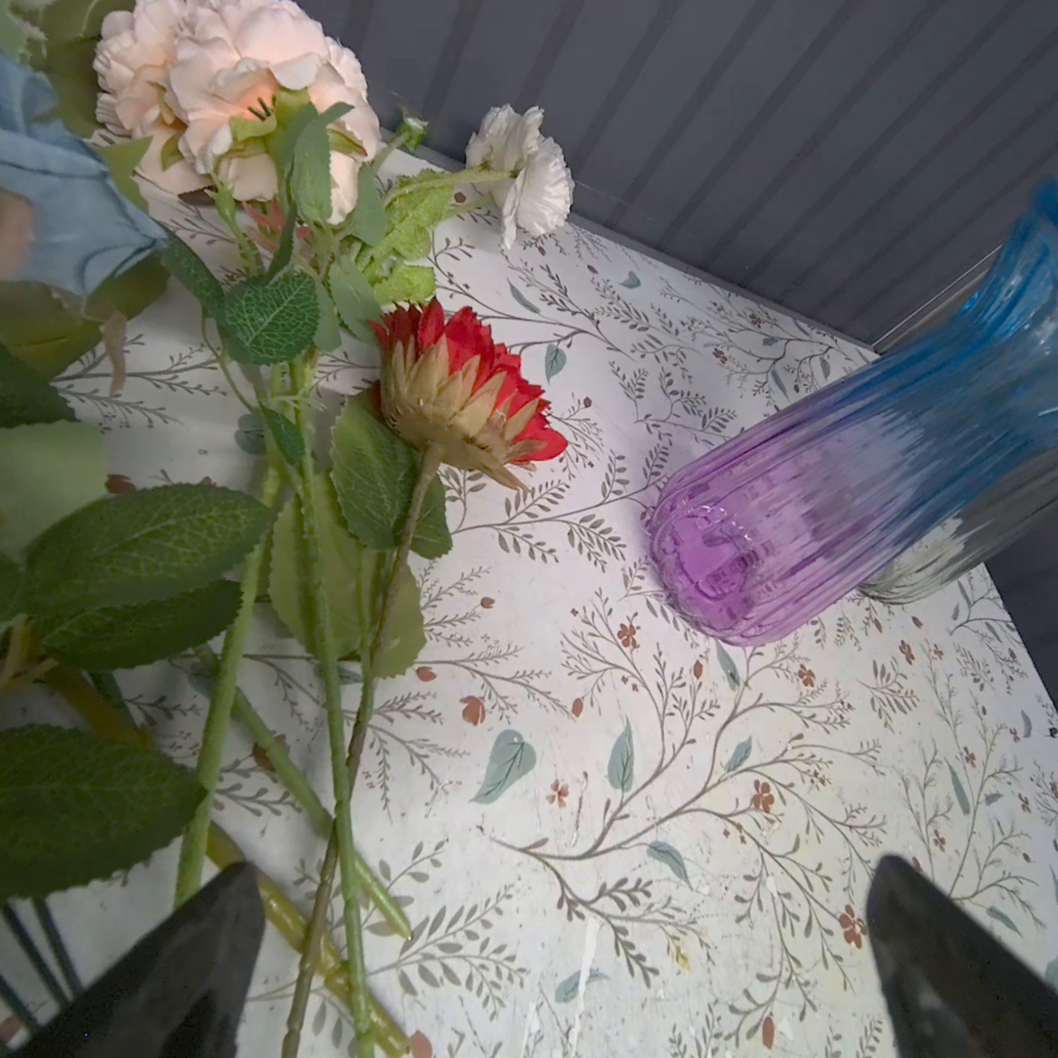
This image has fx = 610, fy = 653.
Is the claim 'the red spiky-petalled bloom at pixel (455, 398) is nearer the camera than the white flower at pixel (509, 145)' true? Yes.
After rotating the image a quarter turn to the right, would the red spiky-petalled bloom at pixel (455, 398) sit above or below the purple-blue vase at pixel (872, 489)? Above.
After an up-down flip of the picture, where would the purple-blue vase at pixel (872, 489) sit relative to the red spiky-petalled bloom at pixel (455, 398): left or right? Right.
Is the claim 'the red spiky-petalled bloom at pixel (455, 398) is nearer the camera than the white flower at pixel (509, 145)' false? No.
